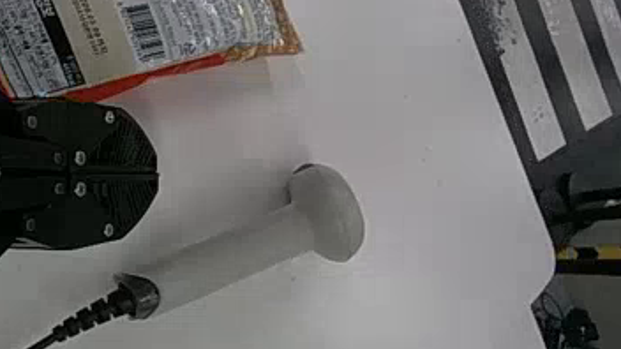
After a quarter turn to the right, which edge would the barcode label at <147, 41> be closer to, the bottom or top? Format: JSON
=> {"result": "top"}
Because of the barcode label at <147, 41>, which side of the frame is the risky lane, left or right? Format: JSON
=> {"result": "left"}
